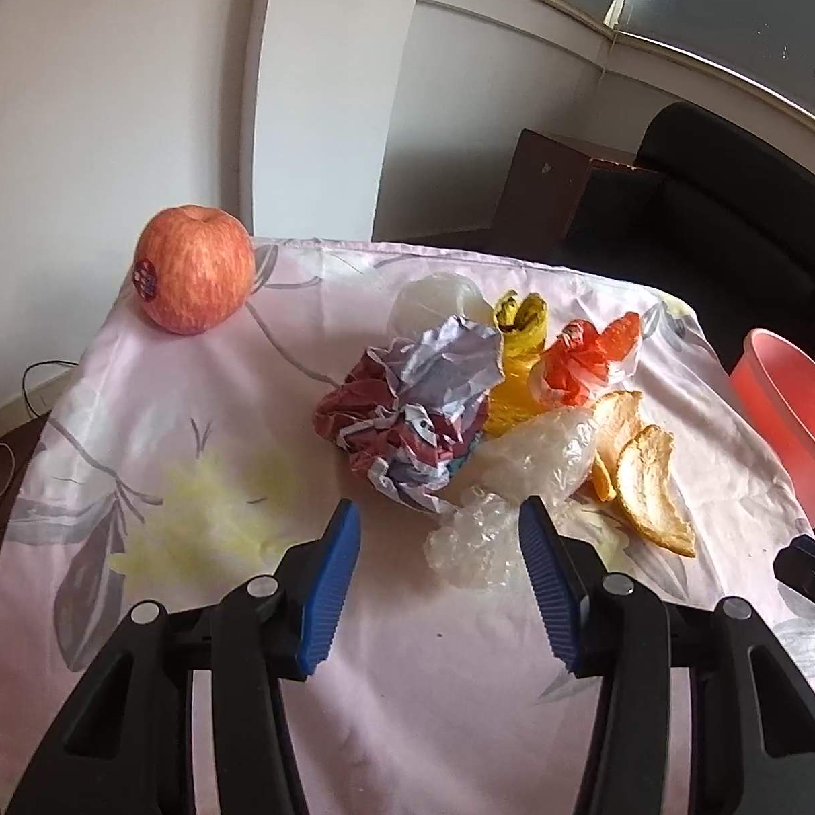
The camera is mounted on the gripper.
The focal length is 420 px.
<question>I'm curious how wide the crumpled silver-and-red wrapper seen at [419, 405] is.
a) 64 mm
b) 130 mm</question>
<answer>a</answer>
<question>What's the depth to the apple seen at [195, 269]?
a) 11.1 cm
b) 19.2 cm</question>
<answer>b</answer>
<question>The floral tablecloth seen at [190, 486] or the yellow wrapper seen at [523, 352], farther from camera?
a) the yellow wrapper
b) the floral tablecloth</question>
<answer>a</answer>
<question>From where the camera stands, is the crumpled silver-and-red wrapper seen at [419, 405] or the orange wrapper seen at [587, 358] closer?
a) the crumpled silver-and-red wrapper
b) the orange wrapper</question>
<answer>a</answer>
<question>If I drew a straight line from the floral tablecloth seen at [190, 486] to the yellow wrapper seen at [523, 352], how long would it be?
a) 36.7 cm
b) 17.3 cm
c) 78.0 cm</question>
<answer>b</answer>
